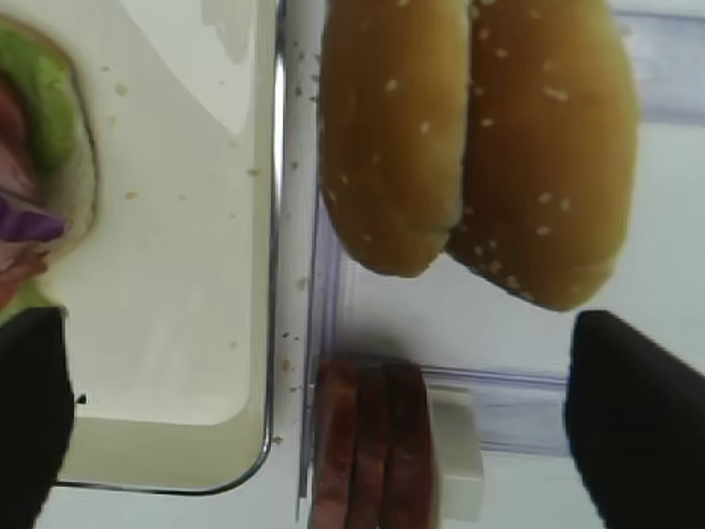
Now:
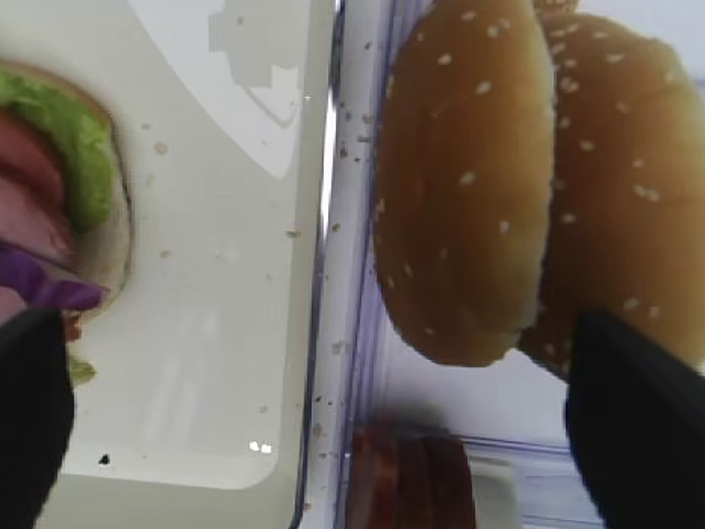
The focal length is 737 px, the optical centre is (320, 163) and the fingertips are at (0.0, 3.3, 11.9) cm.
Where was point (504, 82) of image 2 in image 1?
out of view
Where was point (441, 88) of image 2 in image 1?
[368, 4]
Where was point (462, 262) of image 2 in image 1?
[390, 165]
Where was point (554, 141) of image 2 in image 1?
[469, 47]
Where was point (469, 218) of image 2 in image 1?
[395, 122]
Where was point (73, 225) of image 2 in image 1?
[36, 163]
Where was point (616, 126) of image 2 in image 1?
[530, 34]
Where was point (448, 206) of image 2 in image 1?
[376, 113]
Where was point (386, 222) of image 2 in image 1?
[326, 139]
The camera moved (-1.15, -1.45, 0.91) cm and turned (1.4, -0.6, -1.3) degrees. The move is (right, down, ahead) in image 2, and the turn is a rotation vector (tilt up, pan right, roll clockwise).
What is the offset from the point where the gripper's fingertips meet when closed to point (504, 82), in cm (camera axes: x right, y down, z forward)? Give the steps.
In image 1: out of view, so can't triangulate
Depth by eye ≈ 13.6 cm
Right of the camera = (x - centre x) * depth / focal length = (504 - 320) * 13.6 / 737 = 3.4 cm
Down from the camera = (y - centre y) * depth / focal length = (82 - 163) * 13.6 / 737 = -1.5 cm
From the fingertips = (right, down, depth) - fingertips = (3.4, -1.5, 13.6) - (0.0, 3.3, 11.9) = (3.4, -4.8, 1.7) cm
If I closed now, would that point be between the fingertips? no
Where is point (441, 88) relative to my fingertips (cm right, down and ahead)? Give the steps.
In image 1: (368, 4)
Lens distortion: small
With the camera's turn undone = (368, 4) rotated by (-1.4, 0.6, 1.3) degrees = (379, 24)
Disparity in y = 24 - 88 = -64 px
Pixels from centre = 24 - 163 = -139 px
Depth = (focal length * move down - pixels from centre * move ahead) / disparity = (737 * (-1.45) - (-139) * 0.91) / (-64) = (-1068.65 - (-126.49)) / (-64) = -942.16 / (-64) = 14.7 cm
Right of the camera = (x - centre x) * depth / focal length = (441 - 320) * 14.7 / 737 = 2.4 cm
Down from the camera = (y - centre y) * depth / focal length = (88 - 163) * 14.7 / 737 = -1.5 cm
From the fingertips = (right, down, depth) - fingertips = (2.4, -1.5, 14.7) - (0.0, 3.3, 11.9) = (2.4, -4.8, 2.8) cm
If I closed now, would that point be between the fingertips? no
